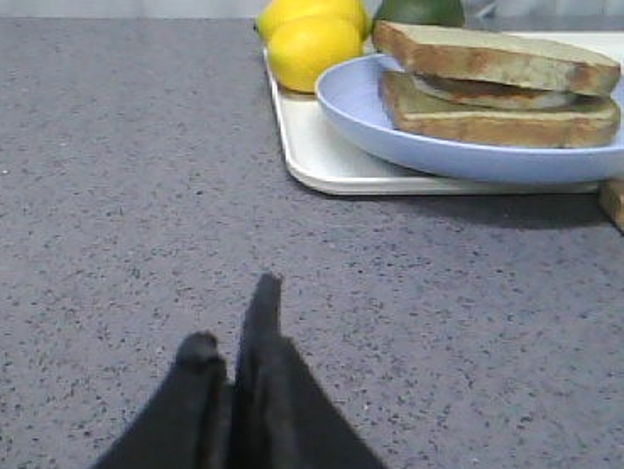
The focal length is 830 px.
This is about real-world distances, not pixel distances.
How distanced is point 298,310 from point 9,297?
139 millimetres

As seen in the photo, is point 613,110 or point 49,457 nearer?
point 49,457

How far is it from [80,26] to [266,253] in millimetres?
419

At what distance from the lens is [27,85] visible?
62.0 cm

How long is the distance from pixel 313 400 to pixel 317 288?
311 mm

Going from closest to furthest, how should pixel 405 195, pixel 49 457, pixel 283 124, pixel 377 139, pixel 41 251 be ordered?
pixel 49 457
pixel 41 251
pixel 377 139
pixel 405 195
pixel 283 124

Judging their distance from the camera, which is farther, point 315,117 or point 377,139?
point 315,117

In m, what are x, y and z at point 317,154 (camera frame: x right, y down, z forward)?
(0.003, -0.051, 0.533)

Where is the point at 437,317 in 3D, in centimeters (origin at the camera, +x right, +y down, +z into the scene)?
(5.8, 3.9, 39.7)

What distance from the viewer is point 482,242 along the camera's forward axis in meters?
0.456

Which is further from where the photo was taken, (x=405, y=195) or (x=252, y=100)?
(x=252, y=100)

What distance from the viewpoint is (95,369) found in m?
0.350

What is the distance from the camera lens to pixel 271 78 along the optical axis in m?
0.619

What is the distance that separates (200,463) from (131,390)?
0.266 metres

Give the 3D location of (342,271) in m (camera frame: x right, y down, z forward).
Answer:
(0.015, 0.019, 0.425)

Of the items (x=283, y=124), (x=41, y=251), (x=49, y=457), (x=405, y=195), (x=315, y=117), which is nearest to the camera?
(x=49, y=457)

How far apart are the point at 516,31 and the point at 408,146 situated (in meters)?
0.384

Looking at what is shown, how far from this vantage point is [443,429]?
335 millimetres

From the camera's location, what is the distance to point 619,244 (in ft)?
1.521

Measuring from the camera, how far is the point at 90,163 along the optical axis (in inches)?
20.26

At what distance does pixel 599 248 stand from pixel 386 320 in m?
0.140

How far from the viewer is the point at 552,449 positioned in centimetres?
33.0

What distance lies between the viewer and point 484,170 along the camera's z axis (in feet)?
1.481
